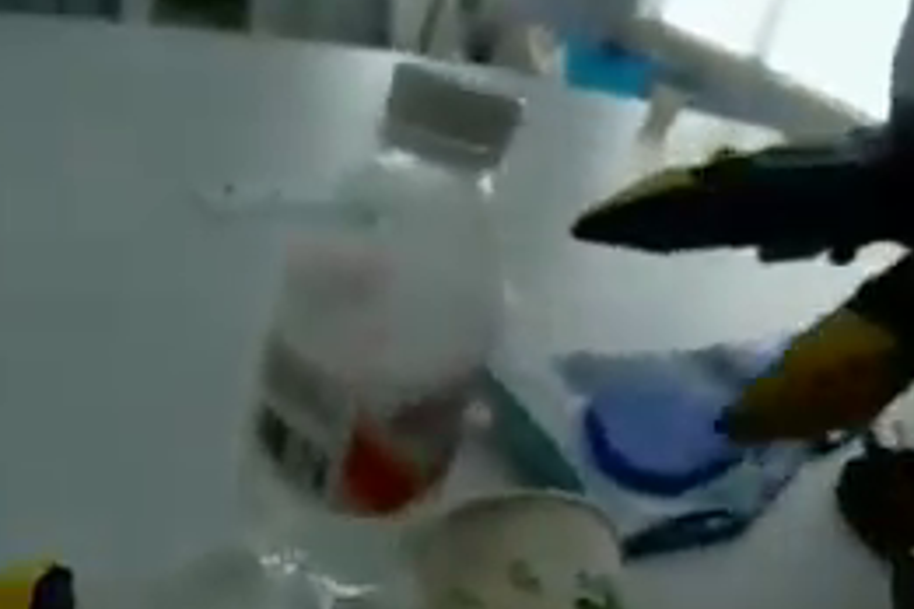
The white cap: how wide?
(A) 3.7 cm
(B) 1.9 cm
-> B
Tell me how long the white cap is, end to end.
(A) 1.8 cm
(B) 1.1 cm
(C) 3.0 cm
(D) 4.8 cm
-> C
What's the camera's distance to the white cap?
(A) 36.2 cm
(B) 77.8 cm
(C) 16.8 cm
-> C
